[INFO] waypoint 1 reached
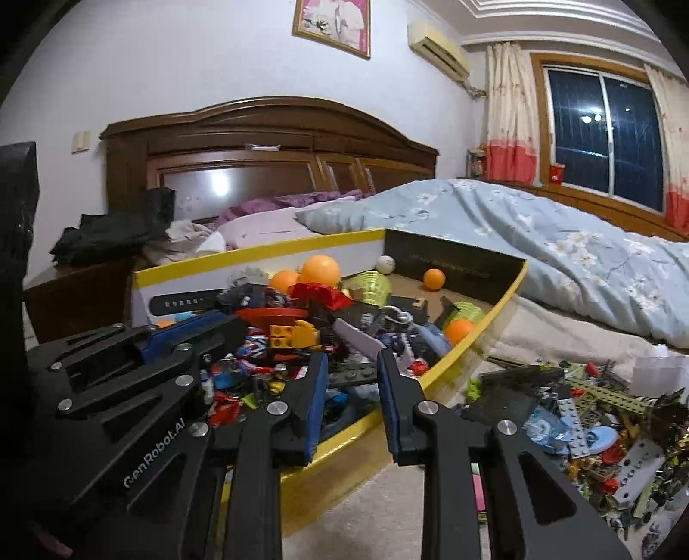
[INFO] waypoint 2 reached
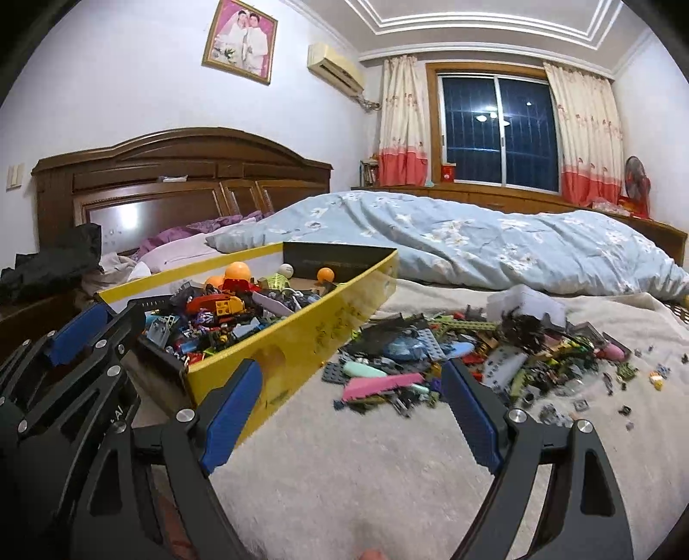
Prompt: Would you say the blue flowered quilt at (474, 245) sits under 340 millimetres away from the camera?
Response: no

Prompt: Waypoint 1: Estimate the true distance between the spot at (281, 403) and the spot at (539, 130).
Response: 2928 millimetres

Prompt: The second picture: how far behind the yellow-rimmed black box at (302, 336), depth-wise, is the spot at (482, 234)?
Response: 423 millimetres

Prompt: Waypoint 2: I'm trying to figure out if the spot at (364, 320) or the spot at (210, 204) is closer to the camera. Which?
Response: the spot at (364, 320)

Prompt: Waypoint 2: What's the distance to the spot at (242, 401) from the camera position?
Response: 90 millimetres

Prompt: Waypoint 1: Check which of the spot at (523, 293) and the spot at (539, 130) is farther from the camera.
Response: the spot at (539, 130)

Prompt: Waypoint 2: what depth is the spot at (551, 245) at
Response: 577 millimetres

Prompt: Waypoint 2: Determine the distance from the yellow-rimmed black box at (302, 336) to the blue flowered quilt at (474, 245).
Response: 583 millimetres

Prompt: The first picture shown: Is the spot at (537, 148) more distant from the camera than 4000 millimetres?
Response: no

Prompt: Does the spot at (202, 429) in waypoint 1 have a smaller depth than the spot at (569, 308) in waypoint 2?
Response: yes

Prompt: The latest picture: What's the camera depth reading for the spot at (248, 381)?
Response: 99 millimetres

